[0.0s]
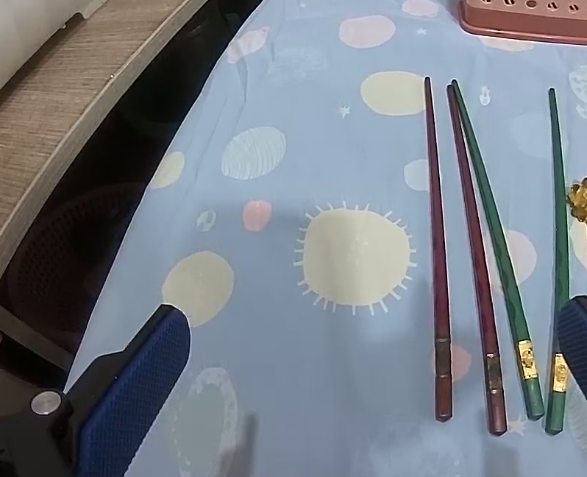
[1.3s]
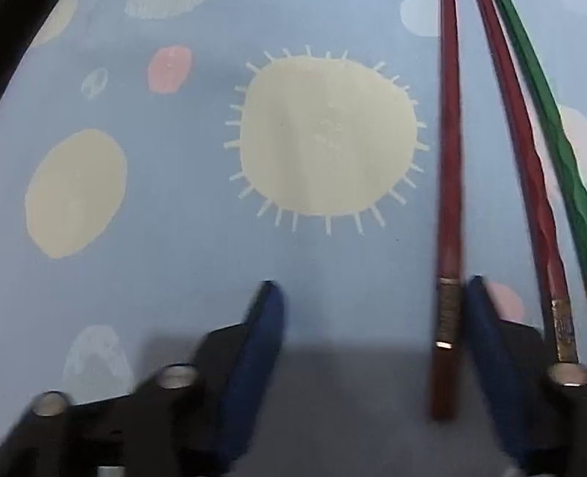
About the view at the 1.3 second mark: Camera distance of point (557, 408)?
2.7 inches

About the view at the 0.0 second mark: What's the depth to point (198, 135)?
13.2 inches

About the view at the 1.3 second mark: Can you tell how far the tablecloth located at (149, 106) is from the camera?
6.2 inches

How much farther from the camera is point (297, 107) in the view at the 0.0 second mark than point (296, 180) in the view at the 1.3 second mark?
7.2 inches

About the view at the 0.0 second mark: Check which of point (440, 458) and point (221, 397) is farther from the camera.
point (221, 397)

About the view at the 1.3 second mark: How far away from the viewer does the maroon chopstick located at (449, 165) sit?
5.4 inches

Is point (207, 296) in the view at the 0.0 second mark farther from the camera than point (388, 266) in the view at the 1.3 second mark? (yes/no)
yes

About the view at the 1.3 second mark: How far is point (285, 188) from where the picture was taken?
5.6 inches

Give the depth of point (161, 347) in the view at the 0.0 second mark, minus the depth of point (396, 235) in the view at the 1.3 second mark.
-1.1 inches

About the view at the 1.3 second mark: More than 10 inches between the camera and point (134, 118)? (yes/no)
no

